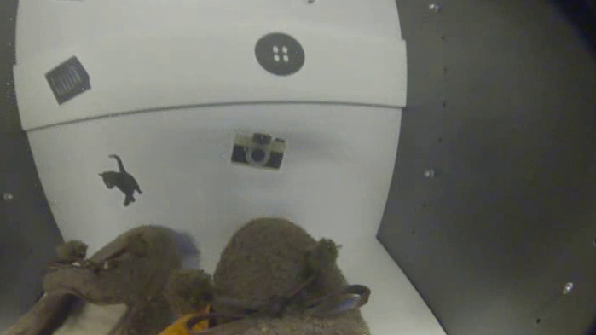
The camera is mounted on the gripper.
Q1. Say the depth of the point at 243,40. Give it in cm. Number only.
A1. 19.3

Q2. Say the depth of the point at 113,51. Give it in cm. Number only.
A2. 16.4

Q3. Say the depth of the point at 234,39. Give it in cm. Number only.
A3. 19.1

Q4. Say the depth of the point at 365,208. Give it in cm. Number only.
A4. 27.8

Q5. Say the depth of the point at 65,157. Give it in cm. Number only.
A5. 17.8

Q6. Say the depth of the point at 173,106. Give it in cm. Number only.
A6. 19.4

